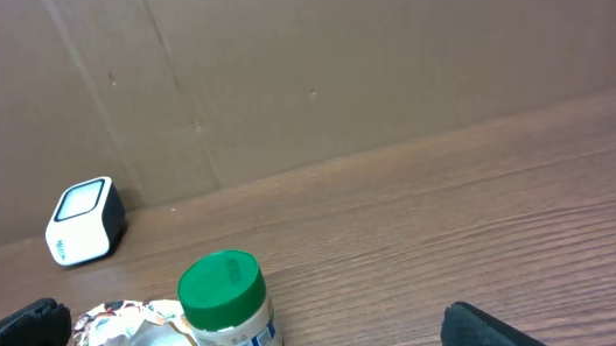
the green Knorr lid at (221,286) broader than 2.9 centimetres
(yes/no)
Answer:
Yes
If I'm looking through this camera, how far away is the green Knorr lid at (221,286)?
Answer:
It's 28.2 centimetres away.
